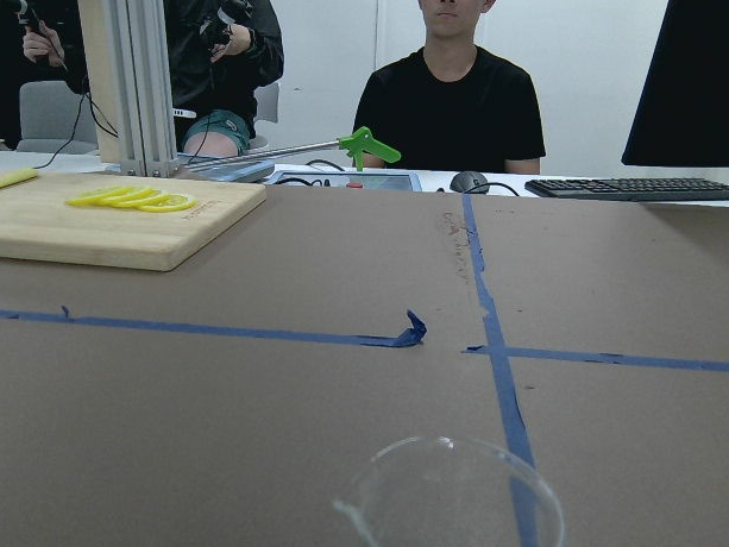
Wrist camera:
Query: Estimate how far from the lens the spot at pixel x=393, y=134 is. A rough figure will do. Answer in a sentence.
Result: From the viewpoint of this photo, the spot at pixel x=393, y=134 is 146 cm away.
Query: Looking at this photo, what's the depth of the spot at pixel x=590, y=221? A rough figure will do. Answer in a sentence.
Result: The spot at pixel x=590, y=221 has a depth from the camera of 59 cm.
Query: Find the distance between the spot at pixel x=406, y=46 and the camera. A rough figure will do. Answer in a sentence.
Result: The estimated depth of the spot at pixel x=406, y=46 from the camera is 243 cm.
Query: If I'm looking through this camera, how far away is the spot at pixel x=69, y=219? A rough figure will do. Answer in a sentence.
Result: The depth of the spot at pixel x=69, y=219 is 49 cm.
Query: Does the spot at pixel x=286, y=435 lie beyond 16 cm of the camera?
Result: yes
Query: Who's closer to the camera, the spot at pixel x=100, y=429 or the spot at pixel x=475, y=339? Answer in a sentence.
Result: Of the spot at pixel x=100, y=429 and the spot at pixel x=475, y=339, the one in front from the camera's view is the spot at pixel x=100, y=429.
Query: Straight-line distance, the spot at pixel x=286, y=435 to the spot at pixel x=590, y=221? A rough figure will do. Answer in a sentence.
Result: Taking depth into account, the spot at pixel x=286, y=435 and the spot at pixel x=590, y=221 are 46 cm apart.
